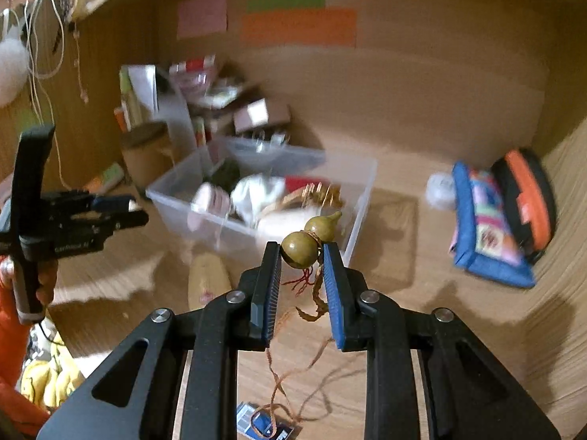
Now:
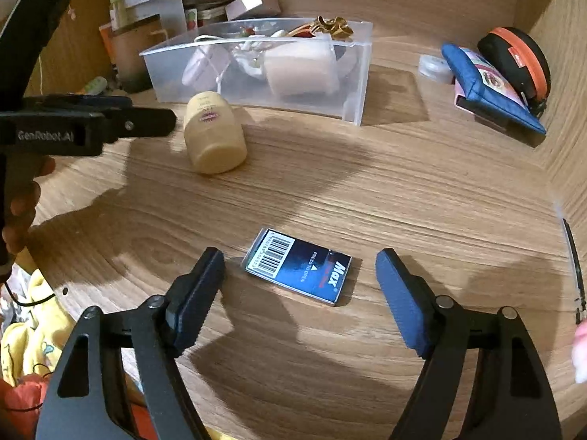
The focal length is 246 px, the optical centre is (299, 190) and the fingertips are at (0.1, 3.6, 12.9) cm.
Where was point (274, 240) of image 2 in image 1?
[247, 410]
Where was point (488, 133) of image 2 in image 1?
[474, 288]
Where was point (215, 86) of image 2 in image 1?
[215, 241]
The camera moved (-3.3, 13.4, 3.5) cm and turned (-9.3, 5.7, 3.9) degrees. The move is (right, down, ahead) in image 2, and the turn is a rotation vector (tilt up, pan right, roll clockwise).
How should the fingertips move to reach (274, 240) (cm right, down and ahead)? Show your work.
In image 1: (247, 410)
Lens distortion: too large to triangulate
Estimated depth ≈ 12.5 cm
Right of the camera = (x - centre x) * depth / focal length = (274 - 299) * 12.5 / 246 = -1.3 cm
Down from the camera = (y - centre y) * depth / focal length = (240 - 190) * 12.5 / 246 = 2.5 cm
From the fingertips = (right, down, depth) - fingertips = (-1.3, 2.5, 12.5) - (0.1, 3.6, 12.9) = (-1.4, -1.1, -0.4) cm
If I closed now, would that point be between the fingertips? maybe
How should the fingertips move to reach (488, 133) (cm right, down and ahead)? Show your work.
In image 1: (474, 288)
Lens distortion: too large to triangulate
Estimated depth ≈ 22.4 cm
Right of the camera ≈ 22.7 cm
Down from the camera ≈ -6.8 cm
From the fingertips = (right, down, depth) - fingertips = (22.7, -6.8, 22.4) - (0.1, 3.6, 12.9) = (22.6, -10.4, 9.5) cm
If I closed now, would that point be between the fingertips? no
